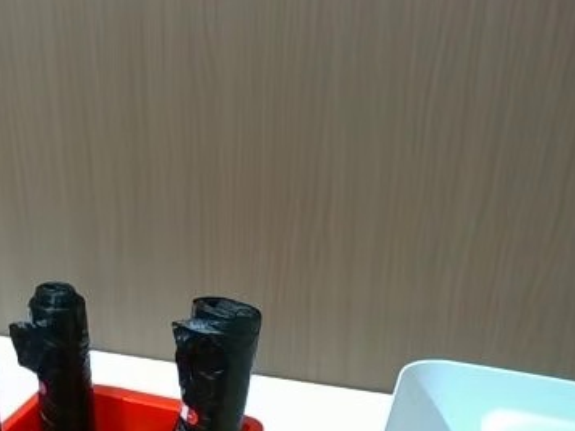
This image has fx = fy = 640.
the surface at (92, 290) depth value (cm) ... 65.6
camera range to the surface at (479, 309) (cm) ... 59.3
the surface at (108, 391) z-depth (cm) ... 46.6
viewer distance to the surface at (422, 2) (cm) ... 53.5
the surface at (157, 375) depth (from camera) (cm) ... 63.3
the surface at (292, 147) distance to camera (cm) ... 58.1
